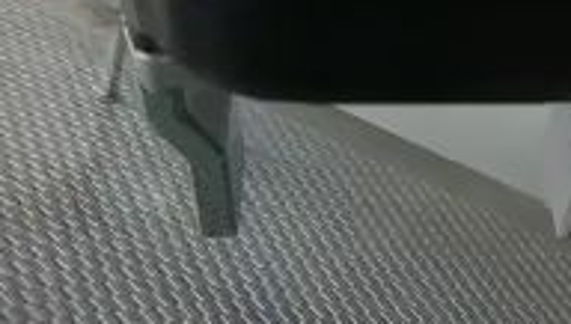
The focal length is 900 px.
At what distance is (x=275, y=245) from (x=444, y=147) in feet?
1.039

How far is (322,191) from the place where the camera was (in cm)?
79.3

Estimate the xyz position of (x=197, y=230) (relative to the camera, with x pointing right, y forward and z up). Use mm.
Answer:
(-68, 704, -53)

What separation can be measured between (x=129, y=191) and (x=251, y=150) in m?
0.135

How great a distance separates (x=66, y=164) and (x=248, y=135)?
0.576 feet

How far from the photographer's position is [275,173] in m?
0.794

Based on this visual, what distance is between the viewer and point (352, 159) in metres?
0.850

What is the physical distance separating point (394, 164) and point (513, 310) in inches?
7.56

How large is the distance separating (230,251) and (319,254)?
7.4 cm

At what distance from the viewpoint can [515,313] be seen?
2.405ft

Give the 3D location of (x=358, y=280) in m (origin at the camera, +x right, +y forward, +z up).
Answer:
(0.058, 0.711, -0.094)

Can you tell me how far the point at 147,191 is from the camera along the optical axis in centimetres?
72.5

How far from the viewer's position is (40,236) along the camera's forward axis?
65.1 centimetres

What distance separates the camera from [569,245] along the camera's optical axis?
0.839 metres

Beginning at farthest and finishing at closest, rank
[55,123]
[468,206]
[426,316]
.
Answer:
[468,206]
[55,123]
[426,316]

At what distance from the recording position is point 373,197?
0.807 meters

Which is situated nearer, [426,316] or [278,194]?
[426,316]

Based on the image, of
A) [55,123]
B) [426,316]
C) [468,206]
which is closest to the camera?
[426,316]

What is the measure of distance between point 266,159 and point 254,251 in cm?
12.8

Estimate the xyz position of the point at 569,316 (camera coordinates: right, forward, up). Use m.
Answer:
(0.239, 0.752, -0.130)

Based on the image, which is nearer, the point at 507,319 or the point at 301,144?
the point at 507,319

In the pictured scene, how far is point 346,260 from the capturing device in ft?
2.386
